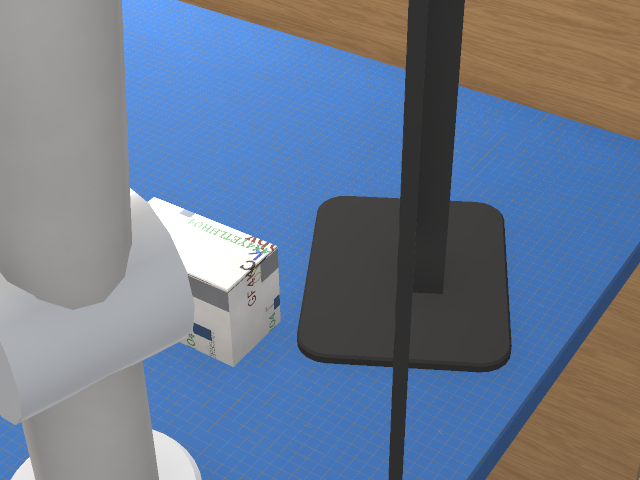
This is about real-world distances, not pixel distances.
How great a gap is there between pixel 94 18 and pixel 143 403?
27.5 centimetres

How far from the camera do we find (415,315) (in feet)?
3.001

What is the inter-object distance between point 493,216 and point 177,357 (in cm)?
32.1

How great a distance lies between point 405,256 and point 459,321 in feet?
1.156

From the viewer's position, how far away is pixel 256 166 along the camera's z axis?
1.110 metres

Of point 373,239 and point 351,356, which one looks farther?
point 373,239

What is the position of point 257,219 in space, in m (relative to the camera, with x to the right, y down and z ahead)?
(-0.058, -0.019, 1.039)

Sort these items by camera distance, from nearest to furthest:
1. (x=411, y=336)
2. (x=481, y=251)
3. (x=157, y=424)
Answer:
1. (x=157, y=424)
2. (x=411, y=336)
3. (x=481, y=251)

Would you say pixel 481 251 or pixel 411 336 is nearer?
pixel 411 336

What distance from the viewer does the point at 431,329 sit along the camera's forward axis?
901mm

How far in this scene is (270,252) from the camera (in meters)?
0.871

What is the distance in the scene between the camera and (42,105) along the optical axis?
0.498 m

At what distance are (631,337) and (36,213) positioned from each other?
89.3 cm

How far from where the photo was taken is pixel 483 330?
0.900m

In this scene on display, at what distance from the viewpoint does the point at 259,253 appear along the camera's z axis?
869 millimetres

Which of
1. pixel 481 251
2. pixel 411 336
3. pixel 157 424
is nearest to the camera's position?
pixel 157 424

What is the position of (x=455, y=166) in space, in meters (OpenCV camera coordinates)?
(0.133, -0.072, 1.107)

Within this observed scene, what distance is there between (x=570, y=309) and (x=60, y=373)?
48.4cm

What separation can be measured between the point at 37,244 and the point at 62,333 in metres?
0.056

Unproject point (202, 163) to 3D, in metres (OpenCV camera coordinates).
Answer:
(-0.116, -0.076, 1.115)

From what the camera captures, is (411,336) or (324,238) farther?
(324,238)

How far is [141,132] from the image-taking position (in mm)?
1162

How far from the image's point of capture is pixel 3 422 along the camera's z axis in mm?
837
